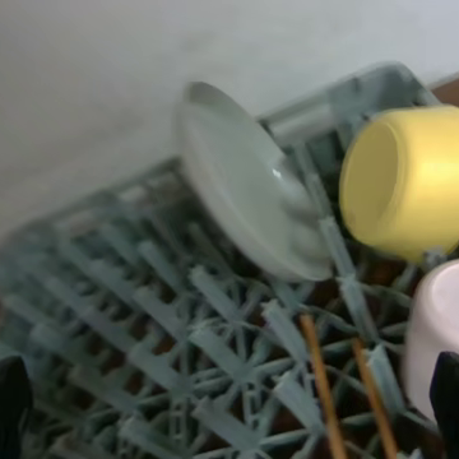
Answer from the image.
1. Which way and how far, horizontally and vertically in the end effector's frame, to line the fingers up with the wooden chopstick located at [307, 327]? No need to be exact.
Right 6 cm; down 14 cm
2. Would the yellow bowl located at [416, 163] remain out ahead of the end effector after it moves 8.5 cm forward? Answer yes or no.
Yes
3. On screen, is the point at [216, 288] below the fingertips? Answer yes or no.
No
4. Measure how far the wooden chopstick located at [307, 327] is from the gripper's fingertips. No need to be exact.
25 cm
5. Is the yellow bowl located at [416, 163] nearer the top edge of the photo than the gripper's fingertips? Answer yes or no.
Yes
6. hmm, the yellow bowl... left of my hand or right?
Right
